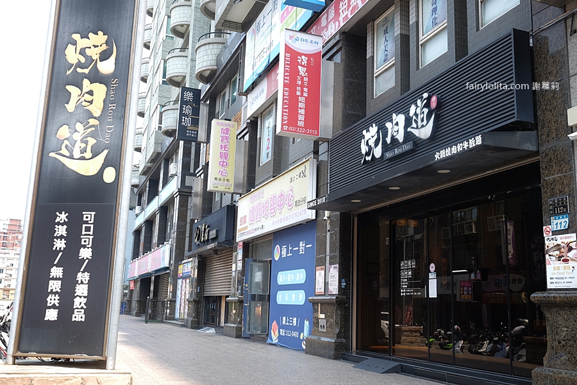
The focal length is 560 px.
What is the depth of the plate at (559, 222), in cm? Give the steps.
Opposite edges: (550, 222), (569, 222)
Physical size ≈ 21.1 cm
Size in pixels = 569 - 550 = 19 px
Depth = focal length · physical size / size in pixels = 560 · 21.1 / 19 = 621.9 cm
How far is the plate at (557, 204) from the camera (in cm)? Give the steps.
Opposite edges: (548, 206), (568, 206)
Physical size ≈ 23.1 cm
Size in pixels = 568 - 548 = 20 px
Depth = focal length · physical size / size in pixels = 560 · 23.1 / 20 = 646.8 cm
